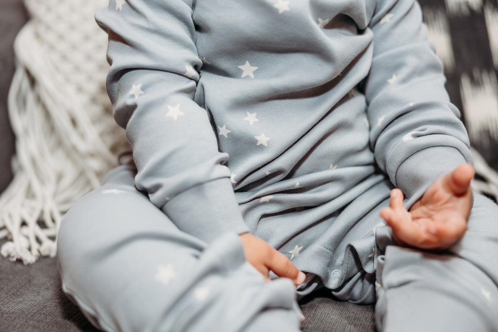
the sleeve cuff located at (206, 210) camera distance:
447mm
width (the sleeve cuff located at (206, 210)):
63mm
